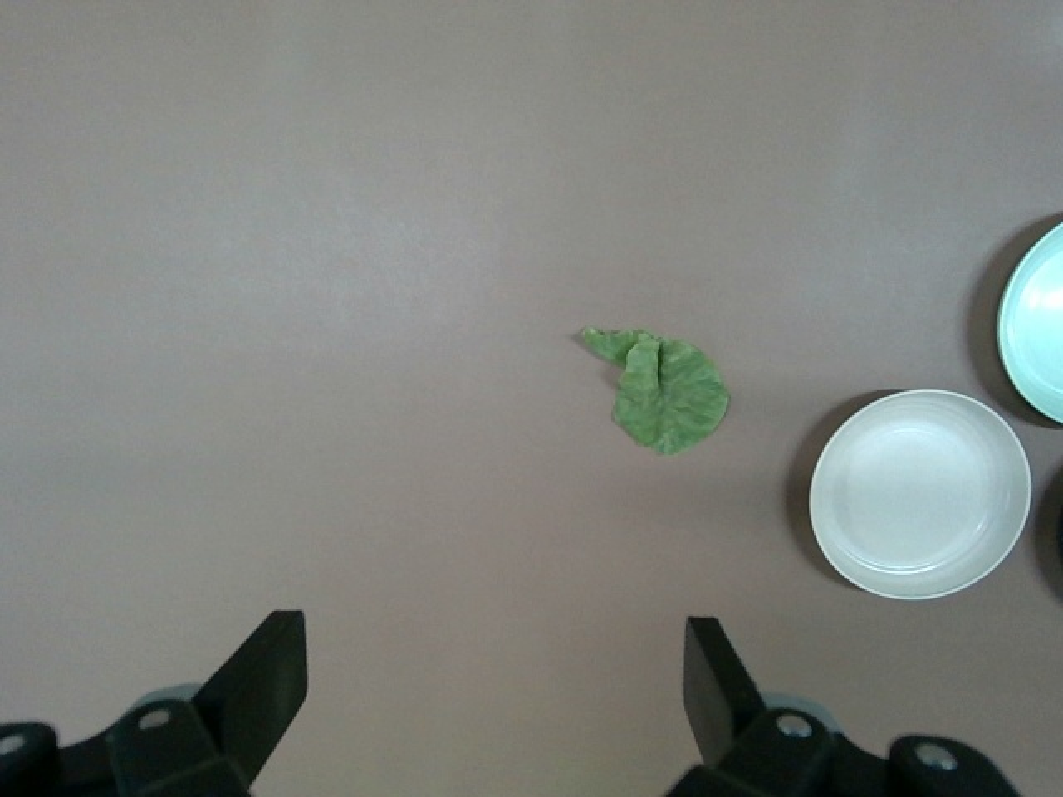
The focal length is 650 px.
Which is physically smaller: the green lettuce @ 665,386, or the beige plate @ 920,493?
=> green lettuce
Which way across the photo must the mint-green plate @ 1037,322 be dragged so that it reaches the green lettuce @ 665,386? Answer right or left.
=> left
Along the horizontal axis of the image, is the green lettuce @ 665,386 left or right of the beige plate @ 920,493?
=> left
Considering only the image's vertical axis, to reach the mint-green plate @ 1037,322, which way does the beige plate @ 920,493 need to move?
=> up
